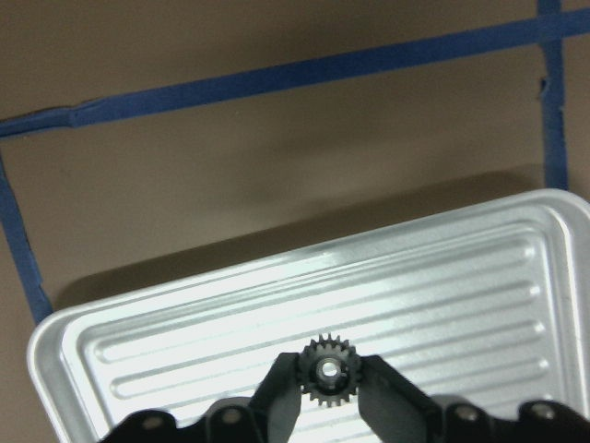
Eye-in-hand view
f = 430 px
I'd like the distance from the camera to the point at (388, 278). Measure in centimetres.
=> Close to 19.6 cm.
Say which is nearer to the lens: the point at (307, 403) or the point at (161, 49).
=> The point at (161, 49) sits closer.
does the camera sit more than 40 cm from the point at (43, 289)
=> No.
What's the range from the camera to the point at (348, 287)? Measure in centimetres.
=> About 19.7 cm from the camera.
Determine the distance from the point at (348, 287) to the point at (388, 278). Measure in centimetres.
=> Roughly 1.9 cm in a straight line.
